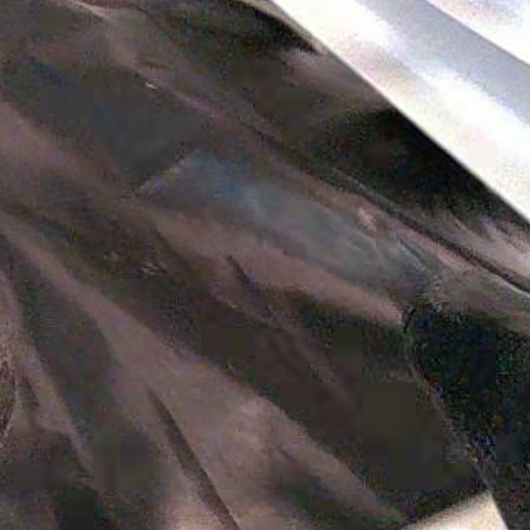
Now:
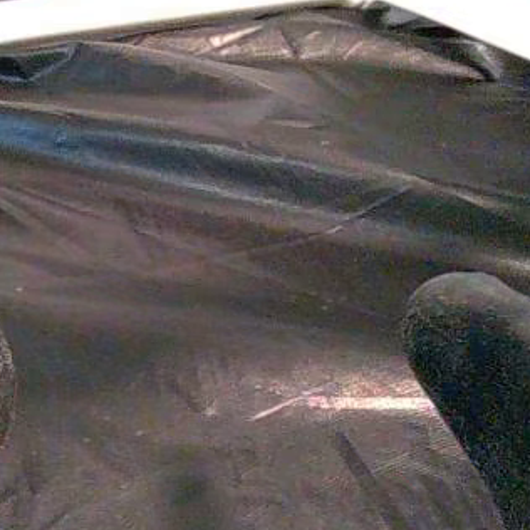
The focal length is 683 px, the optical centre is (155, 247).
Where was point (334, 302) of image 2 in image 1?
[165, 276]
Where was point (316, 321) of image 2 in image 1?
[146, 298]
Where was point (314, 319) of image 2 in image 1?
[144, 296]
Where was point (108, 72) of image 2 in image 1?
out of view
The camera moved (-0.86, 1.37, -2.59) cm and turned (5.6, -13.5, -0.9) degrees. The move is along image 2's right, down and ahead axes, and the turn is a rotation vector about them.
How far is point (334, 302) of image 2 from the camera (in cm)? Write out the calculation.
In image 1: (165, 276)
Lens distortion: small
Without the rotation = (165, 276) rotated by (-5.6, 13.5, 0.9) degrees = (330, 347)
Disparity in y = 347 − 302 = 45 px
Pixels from centre = 347 − 247 = 100 px
Depth = (focal length × move down − pixels from centre × move ahead) / disparity = (683 × 1.37 − 100 × (-2.59)) / 45 = (935.71 − (-259)) / 45 = 1194.71 / 45 = 26.5 cm
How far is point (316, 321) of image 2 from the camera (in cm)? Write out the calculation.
In image 1: (146, 298)
Lens distortion: small
Without the rotation = (146, 298) rotated by (-5.6, 13.5, 0.9) degrees = (309, 369)
Disparity in y = 369 − 321 = 48 px
Pixels from centre = 369 − 247 = 122 px
Depth = (focal length × move down − pixels from centre × move ahead) / disparity = (683 × 1.37 − 122 × (-2.59)) / 48 = (935.71 − (-315.98)) / 48 = 1251.69 / 48 = 26.1 cm
